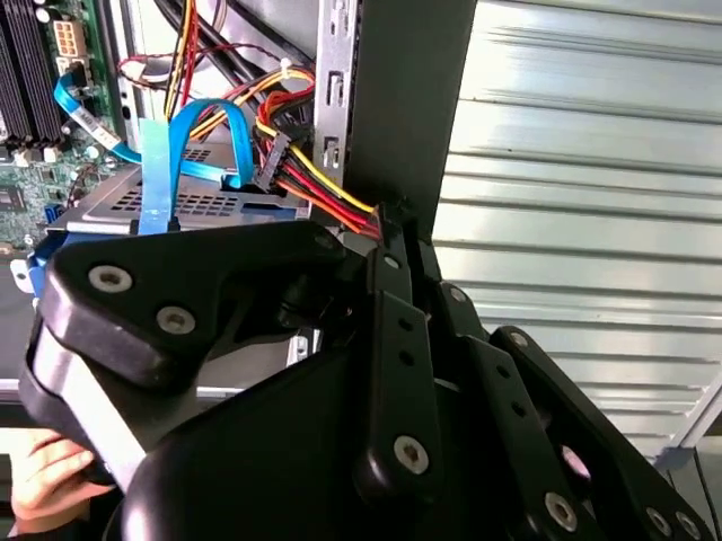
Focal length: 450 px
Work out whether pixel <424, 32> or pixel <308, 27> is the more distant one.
pixel <308, 27>
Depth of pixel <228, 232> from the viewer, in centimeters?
about 9.8 centimetres
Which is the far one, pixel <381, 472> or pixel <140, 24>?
pixel <140, 24>
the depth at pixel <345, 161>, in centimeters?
about 16.6 centimetres
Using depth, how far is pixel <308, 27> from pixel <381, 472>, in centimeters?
about 29.9 centimetres
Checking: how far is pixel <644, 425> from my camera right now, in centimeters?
about 52.1 centimetres
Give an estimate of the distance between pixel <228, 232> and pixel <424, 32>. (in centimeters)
about 9.3 centimetres
